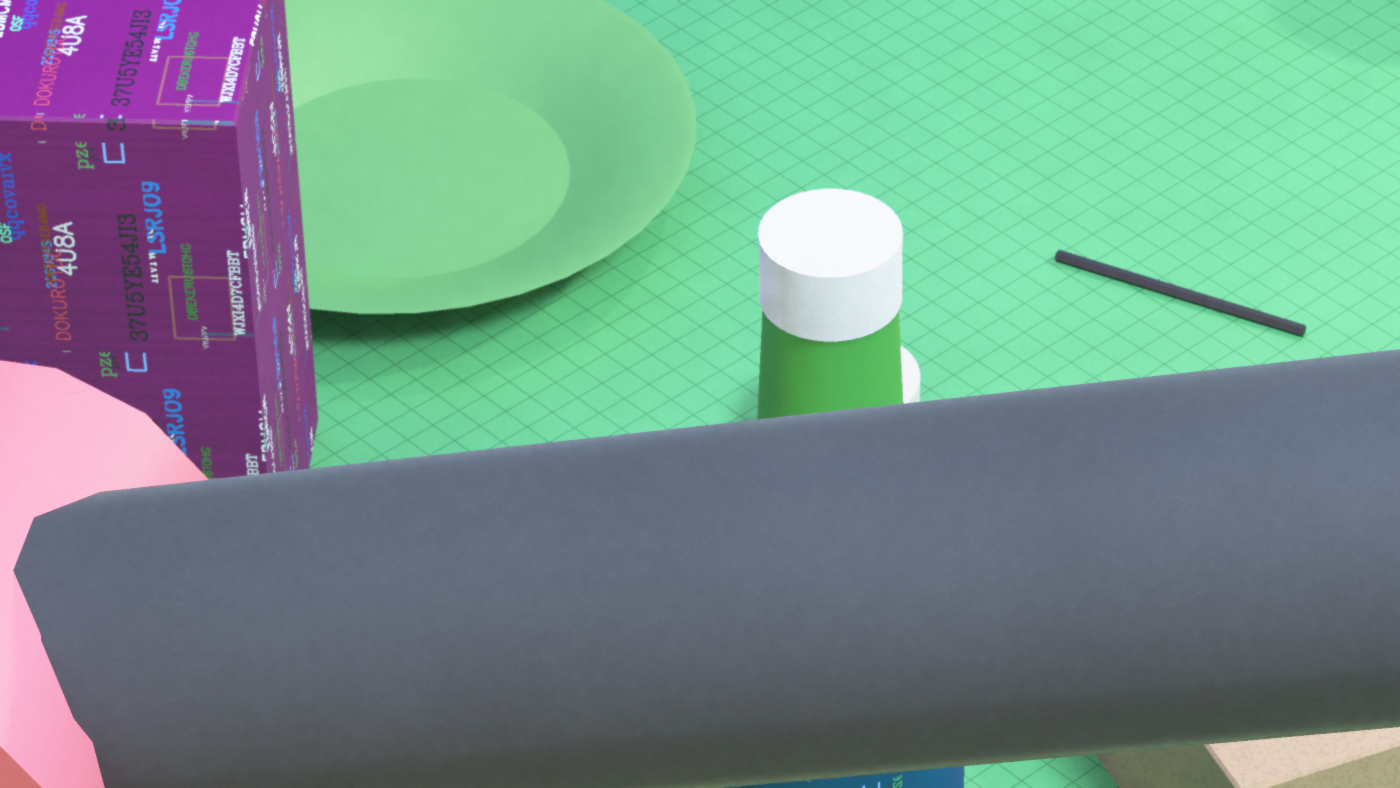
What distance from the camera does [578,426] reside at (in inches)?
56.41

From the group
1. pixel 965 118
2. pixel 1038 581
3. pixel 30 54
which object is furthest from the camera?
pixel 965 118

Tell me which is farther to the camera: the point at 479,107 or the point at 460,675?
the point at 479,107

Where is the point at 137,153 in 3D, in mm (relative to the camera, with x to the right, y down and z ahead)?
(-134, -57, 1279)

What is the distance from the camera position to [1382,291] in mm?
1472

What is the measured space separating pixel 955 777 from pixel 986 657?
390 mm

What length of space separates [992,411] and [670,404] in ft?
2.01

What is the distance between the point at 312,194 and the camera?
1.51 m

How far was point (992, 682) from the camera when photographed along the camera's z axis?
0.82 meters

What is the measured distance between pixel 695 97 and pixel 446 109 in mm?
72

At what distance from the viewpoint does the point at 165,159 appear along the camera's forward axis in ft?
4.20

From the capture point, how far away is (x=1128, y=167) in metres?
1.52

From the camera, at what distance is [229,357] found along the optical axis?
4.322 ft

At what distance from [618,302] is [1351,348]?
20.0cm

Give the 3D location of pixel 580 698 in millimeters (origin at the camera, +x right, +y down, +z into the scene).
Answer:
(-19, 47, 833)

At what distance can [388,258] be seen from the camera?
1.48 metres

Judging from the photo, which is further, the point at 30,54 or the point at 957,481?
the point at 30,54

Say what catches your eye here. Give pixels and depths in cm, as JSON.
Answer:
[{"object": "plate", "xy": [475, 145], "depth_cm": 152.3}]
